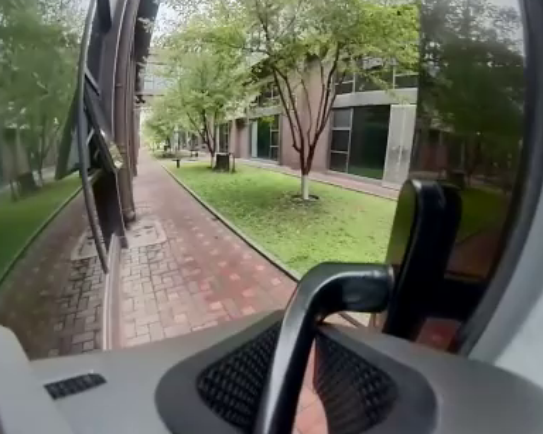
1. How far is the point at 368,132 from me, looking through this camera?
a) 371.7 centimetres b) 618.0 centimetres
b
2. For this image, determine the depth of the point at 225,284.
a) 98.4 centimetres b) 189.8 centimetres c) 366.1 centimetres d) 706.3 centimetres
b
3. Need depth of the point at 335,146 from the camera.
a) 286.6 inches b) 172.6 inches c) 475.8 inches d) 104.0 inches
a
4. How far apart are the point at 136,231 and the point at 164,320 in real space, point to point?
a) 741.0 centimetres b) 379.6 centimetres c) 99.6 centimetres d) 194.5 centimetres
d
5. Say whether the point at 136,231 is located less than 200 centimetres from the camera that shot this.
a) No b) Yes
a
